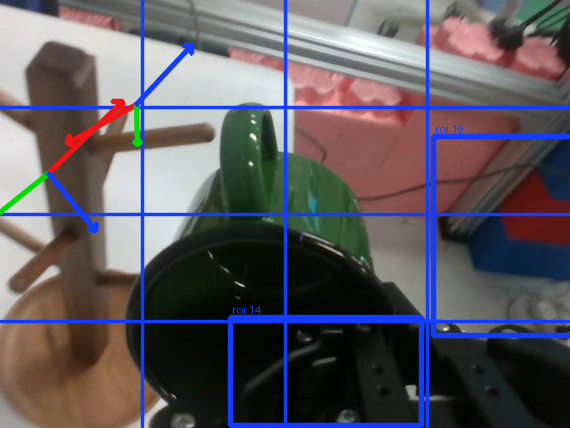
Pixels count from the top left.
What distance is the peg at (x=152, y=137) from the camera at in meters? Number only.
0.242
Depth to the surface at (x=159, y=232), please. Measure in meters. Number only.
0.589
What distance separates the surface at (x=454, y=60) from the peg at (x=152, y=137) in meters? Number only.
0.990
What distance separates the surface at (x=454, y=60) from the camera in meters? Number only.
1.103
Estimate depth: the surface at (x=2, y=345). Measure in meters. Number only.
0.464
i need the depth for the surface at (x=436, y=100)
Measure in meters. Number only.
1.224
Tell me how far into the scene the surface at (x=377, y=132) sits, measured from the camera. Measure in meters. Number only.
1.299
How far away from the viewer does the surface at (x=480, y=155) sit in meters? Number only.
1.367
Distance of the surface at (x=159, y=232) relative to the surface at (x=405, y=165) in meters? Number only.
0.931
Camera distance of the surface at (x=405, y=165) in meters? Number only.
1.394
